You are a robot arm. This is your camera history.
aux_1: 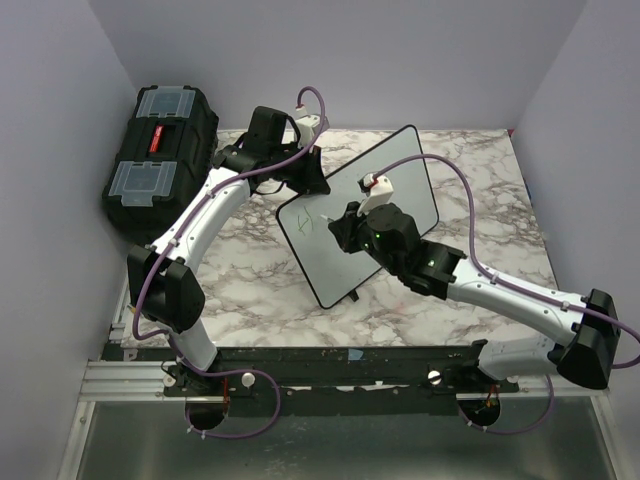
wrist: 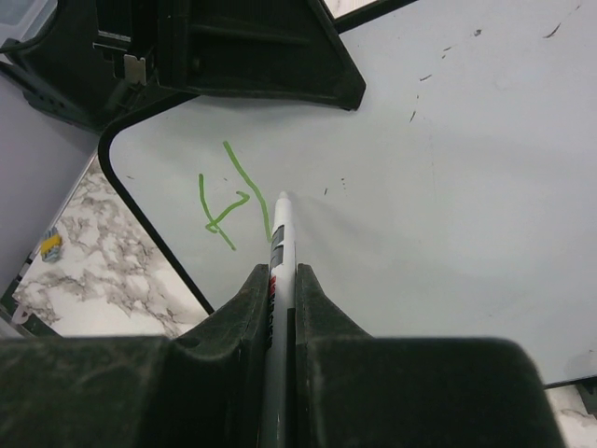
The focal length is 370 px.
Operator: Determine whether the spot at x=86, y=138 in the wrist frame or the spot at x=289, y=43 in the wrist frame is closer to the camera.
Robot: From the camera's viewpoint, the closer of the spot at x=86, y=138 in the wrist frame and the spot at x=289, y=43 in the wrist frame is the spot at x=289, y=43 in the wrist frame.
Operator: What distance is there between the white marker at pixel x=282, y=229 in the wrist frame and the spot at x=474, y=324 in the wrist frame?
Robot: The distance from the white marker at pixel x=282, y=229 in the wrist frame to the spot at x=474, y=324 in the wrist frame is 17.6 centimeters.
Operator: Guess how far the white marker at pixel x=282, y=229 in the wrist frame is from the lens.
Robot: The camera sees the white marker at pixel x=282, y=229 in the wrist frame at a depth of 15.4 centimeters.
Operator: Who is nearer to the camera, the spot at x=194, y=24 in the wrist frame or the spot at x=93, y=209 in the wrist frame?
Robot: Between the spot at x=93, y=209 in the wrist frame and the spot at x=194, y=24 in the wrist frame, the nearer to the camera turns out to be the spot at x=194, y=24 in the wrist frame.
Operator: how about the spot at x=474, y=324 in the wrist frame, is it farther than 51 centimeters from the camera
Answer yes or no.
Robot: No.
